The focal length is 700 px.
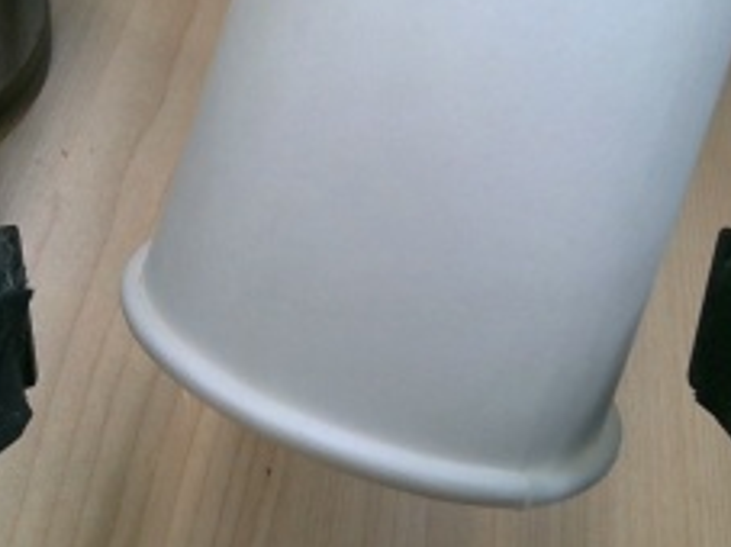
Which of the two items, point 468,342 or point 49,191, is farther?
point 49,191

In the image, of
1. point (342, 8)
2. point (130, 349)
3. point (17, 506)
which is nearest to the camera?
point (342, 8)

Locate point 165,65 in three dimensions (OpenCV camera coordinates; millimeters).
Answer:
(-64, -66, 215)

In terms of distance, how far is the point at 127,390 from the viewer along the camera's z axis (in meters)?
0.174

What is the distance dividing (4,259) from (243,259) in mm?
35

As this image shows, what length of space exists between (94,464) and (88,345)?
3.0 centimetres

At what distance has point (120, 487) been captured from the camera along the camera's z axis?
6.48 inches

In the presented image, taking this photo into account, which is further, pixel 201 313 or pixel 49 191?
pixel 49 191

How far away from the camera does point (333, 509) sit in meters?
0.181

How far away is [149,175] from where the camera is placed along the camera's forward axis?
0.198 meters

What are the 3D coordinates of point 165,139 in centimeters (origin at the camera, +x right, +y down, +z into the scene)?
(-6.0, -4.0, 20.5)

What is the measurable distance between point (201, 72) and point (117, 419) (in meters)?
0.113

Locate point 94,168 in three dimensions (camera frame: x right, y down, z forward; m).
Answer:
(-0.078, -0.030, 0.193)

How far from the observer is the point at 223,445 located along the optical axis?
177mm

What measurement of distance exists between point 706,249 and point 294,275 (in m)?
0.238

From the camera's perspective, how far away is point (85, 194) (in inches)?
7.45

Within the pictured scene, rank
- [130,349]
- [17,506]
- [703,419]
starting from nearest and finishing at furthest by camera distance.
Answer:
[17,506]
[130,349]
[703,419]

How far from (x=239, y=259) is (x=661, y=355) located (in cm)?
20.5

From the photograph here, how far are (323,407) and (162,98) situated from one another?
172 mm

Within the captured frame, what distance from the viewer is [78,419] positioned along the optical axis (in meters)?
0.167

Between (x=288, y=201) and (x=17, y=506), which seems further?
(x=17, y=506)

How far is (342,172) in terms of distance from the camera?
5.9cm

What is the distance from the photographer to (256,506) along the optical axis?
17.4 cm
